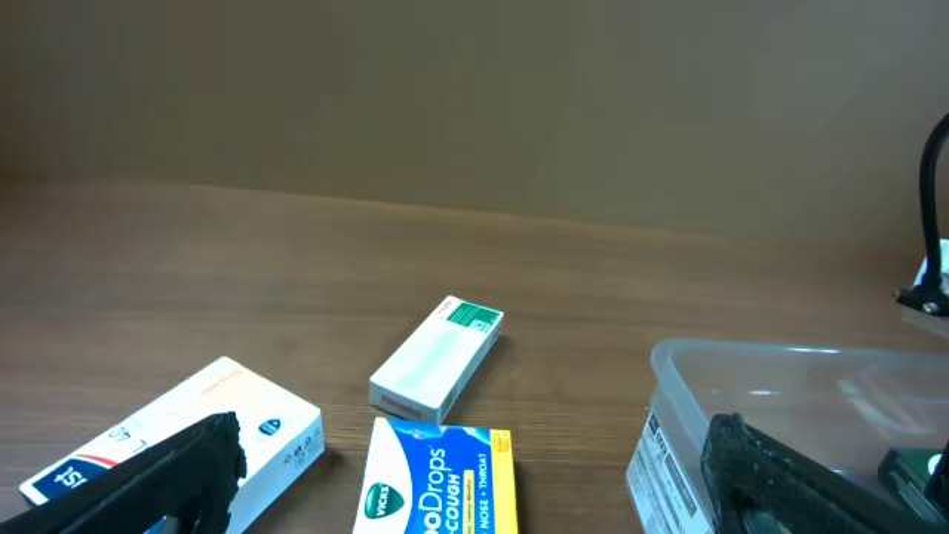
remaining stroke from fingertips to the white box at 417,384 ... 0.171 metres.
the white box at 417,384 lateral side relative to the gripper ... Left.
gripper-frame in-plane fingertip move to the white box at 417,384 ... 0.037 metres to the left; 0.129 metres down.
